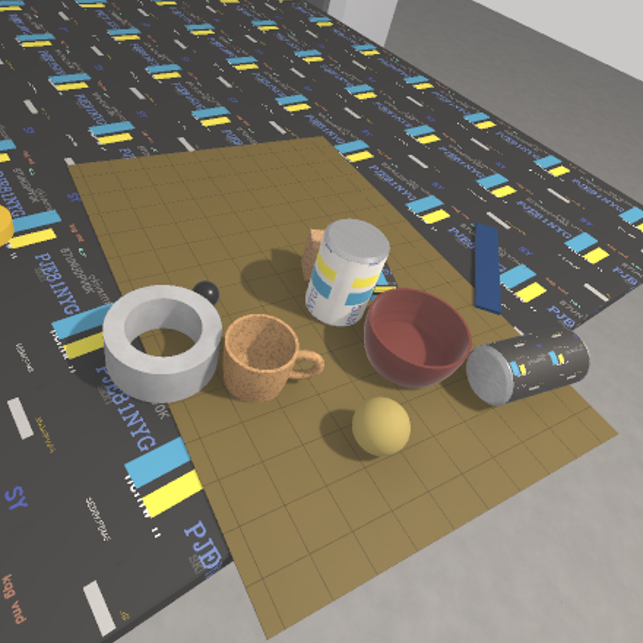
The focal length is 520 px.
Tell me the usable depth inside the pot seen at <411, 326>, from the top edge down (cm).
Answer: 4.6 cm.
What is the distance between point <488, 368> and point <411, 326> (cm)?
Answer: 10.7 cm.
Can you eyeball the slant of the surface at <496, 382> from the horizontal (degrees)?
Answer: 90°.
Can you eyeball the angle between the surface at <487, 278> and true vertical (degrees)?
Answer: 90°.
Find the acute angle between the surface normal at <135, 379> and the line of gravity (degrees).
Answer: 90°.
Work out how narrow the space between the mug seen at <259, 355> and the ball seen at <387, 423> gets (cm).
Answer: 5.1 cm.
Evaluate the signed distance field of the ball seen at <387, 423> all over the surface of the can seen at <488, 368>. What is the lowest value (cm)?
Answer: 11.5 cm.
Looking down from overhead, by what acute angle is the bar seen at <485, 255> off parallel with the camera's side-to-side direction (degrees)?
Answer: 77°.
